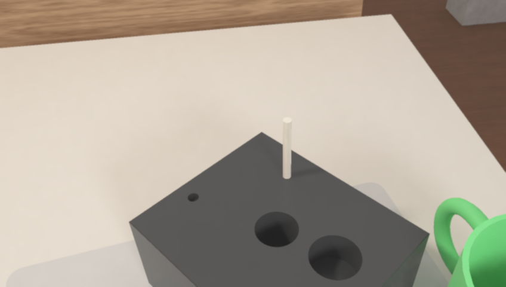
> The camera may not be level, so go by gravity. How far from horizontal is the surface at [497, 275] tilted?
90°.
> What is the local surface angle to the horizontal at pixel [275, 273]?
0°.
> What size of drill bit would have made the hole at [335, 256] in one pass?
1.1 inches.
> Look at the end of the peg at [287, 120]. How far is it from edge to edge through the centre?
0.2 inches.
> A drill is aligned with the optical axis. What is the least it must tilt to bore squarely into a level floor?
49°.
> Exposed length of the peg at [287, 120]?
1.8 inches.
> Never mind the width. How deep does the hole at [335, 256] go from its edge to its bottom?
0.8 inches.
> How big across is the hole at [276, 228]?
1.0 inches.
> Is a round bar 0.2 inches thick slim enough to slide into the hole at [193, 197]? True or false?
True.
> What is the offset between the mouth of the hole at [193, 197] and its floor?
0.2 inches.
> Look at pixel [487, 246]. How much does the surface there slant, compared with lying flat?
90°.
